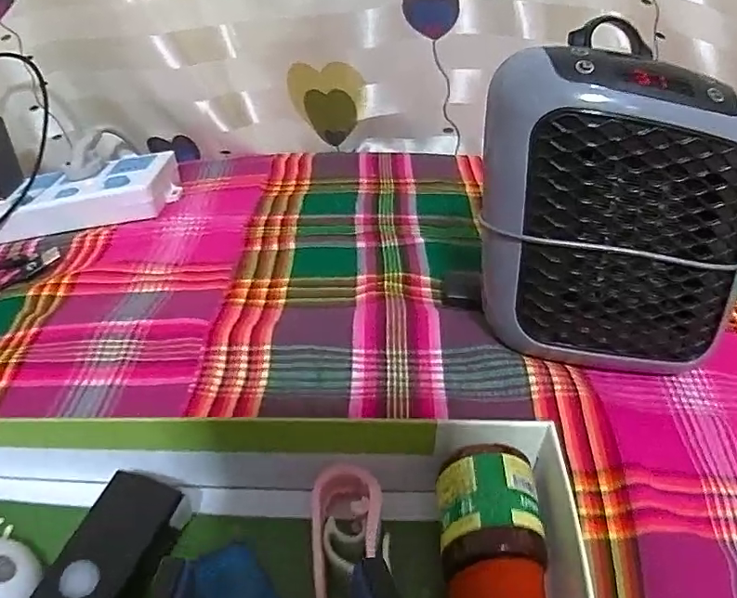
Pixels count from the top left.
Q: does the camera sit more than 8 cm from the green tray @ (457, 431)
A: yes
Q: Of the spot at pixel (425, 582) and the spot at pixel (637, 15), which one is farther from the camera?
A: the spot at pixel (637, 15)
Q: Can you tell how far the spot at pixel (123, 334) is from the camera (cm)? A rough figure will do.
A: approx. 26 cm
Q: which one is more distant the spot at pixel (96, 261) or the spot at pixel (473, 49)
A: the spot at pixel (473, 49)
Q: In this image, which is closer: the spot at pixel (67, 77) or the spot at pixel (456, 576)?
A: the spot at pixel (456, 576)
